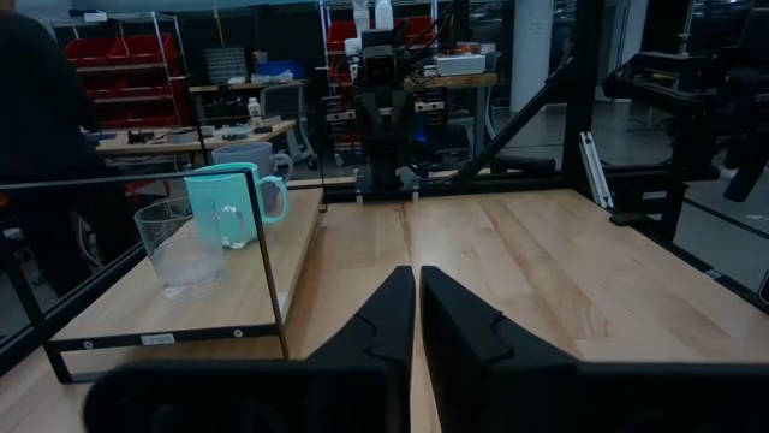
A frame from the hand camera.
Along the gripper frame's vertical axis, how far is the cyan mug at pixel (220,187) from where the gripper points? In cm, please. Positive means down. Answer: 6.0
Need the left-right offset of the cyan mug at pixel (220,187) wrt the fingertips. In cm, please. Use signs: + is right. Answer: -20.3
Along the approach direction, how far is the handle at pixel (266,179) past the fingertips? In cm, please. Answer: 36.7
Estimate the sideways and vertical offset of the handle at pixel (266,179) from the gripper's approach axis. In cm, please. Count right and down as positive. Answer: -16.0, 6.0
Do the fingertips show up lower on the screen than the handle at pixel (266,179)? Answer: Yes.
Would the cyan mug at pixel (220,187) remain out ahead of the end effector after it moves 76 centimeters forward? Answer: No.
